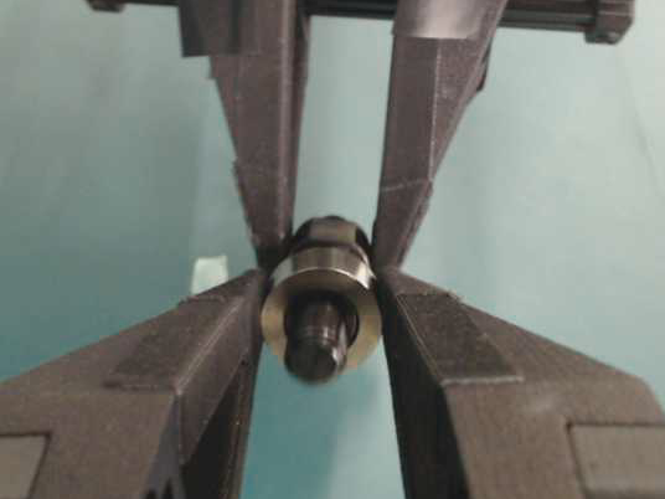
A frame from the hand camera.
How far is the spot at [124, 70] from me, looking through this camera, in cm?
around 30.2 cm
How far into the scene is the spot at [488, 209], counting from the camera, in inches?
around 11.8 in
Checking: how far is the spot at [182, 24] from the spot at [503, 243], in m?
around 0.173 m
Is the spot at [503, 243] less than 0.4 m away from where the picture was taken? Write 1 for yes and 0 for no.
1
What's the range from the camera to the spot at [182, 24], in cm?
around 15.0 cm
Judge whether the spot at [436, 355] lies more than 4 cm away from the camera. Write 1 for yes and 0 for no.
1
